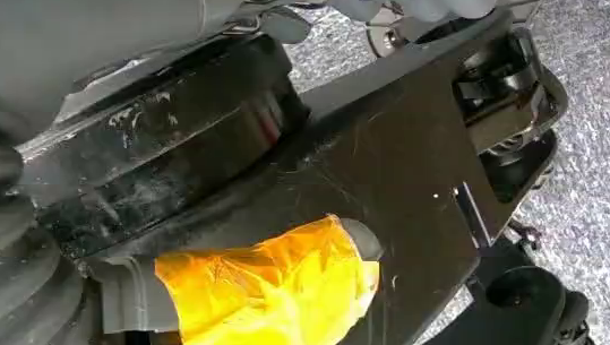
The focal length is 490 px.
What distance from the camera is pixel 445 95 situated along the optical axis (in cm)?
21.7

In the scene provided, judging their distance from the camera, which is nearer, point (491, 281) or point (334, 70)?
point (491, 281)

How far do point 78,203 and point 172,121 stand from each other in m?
0.04

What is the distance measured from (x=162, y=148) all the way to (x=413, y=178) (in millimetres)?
102

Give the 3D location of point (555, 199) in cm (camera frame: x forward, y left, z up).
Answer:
(77.2, -41.9, -4.7)

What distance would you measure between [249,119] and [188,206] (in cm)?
3.7

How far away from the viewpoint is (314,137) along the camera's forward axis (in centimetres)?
18.5

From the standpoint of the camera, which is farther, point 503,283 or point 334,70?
point 334,70

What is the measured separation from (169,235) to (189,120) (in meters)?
0.04

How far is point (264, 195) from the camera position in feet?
0.56

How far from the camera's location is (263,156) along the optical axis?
181mm

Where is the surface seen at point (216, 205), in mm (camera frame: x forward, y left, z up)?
(165, 28, -11)

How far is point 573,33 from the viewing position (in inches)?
24.87

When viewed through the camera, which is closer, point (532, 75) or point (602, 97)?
point (532, 75)

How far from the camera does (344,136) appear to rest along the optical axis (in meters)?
0.19

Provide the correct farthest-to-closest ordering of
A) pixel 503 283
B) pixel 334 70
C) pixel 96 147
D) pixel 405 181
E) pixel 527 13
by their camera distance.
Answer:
1. pixel 334 70
2. pixel 527 13
3. pixel 503 283
4. pixel 405 181
5. pixel 96 147

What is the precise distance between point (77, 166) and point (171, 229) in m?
0.03

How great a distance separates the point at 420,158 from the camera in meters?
0.21

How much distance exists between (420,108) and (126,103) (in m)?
0.12

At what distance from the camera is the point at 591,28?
61.9 cm

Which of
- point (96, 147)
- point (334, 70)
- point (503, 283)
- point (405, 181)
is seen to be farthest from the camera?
point (334, 70)

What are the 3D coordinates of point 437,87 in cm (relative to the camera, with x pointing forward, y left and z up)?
(21.4, -6.0, 3.8)

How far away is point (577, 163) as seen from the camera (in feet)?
2.37
